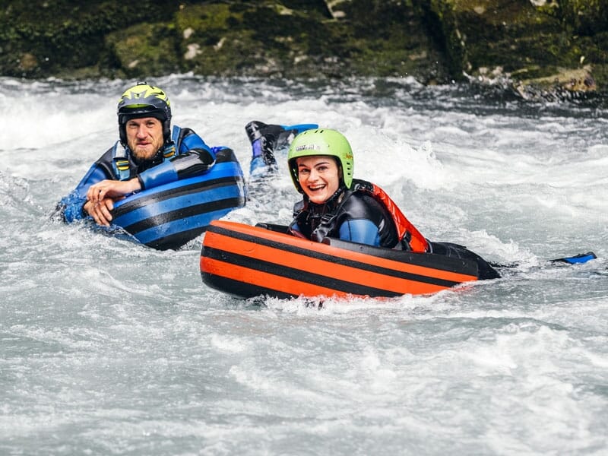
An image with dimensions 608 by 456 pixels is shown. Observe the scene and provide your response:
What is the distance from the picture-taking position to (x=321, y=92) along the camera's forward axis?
25.0m

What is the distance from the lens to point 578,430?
6.98m

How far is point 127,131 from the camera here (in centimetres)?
1300

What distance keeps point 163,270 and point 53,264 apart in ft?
2.36

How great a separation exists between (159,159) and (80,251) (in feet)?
3.76

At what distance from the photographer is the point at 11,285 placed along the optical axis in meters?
11.0

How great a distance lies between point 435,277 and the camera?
32.6 feet

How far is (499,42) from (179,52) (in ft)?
19.6

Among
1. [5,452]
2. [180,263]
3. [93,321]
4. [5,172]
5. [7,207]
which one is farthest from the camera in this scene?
[5,172]

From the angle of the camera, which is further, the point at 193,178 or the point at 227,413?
the point at 193,178

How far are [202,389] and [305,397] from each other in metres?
0.49

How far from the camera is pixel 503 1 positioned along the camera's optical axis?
979 inches

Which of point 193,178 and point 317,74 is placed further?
point 317,74

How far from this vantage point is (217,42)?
28.6 metres

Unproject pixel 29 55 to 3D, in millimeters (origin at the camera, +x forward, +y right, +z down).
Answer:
(29156, -4308, -2699)

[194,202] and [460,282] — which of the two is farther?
[194,202]

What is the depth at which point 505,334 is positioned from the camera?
28.7 ft

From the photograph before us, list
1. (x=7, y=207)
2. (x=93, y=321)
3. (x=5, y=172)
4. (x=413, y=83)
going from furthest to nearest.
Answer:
1. (x=413, y=83)
2. (x=5, y=172)
3. (x=7, y=207)
4. (x=93, y=321)

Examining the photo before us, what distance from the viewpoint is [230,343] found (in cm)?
887

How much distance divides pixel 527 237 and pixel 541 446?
6468mm

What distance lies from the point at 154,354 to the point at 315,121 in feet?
39.9

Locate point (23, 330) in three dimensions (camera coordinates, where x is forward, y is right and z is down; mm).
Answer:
(9422, -1423, 518)

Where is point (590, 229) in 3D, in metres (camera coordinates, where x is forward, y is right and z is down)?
(13.33, 2.05, 0.01)
